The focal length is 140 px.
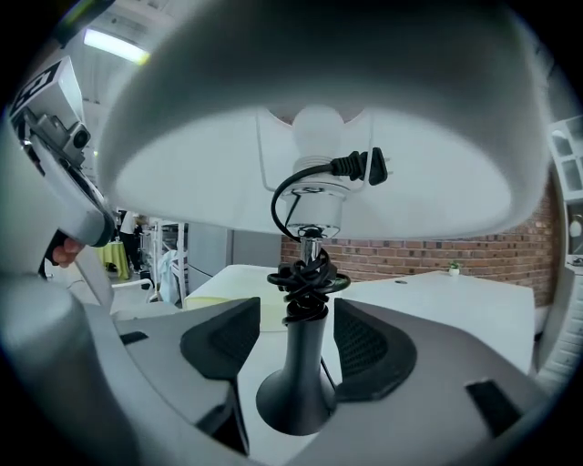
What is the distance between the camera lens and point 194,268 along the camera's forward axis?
80.9cm

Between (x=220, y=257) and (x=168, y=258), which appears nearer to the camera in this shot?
(x=220, y=257)

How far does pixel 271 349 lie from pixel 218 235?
63.9 cm

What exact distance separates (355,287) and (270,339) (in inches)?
15.72

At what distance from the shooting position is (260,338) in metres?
0.22

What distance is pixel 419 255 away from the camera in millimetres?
707

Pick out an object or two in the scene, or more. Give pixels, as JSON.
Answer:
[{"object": "black cord", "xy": [308, 273]}]

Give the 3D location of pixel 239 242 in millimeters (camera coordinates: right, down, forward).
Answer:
(-301, 63, 731)

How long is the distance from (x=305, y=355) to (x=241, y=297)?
0.615ft

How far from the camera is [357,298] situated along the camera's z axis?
0.39 metres

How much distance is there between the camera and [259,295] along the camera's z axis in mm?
267

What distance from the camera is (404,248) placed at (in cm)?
76.0

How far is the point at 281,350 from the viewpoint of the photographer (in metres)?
0.19

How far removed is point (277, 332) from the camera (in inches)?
9.24

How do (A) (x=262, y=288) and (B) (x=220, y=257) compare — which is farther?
(B) (x=220, y=257)

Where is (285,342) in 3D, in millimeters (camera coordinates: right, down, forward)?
(-14, 203, 209)

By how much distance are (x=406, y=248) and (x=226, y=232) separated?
109.7 cm

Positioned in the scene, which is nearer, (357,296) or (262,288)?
(262,288)
